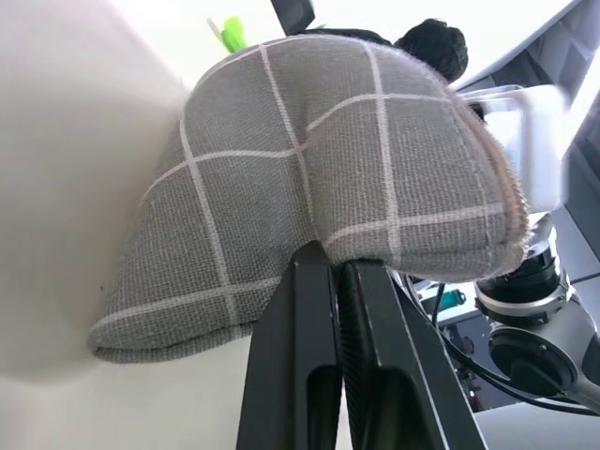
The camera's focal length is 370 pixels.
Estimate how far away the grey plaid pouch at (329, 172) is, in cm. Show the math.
Real span ≈ 10.0 cm
Opposite edges: (133, 224), (485, 131)
Span in the image = √((485 − 133)² + (224 − 131)²) = 364 px
Depth = focal length × real span ÷ span in the image = 370 × 10.0 ÷ 364 = 10.2 cm
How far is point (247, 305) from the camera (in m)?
0.092
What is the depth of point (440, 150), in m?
0.095
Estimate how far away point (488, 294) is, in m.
0.298
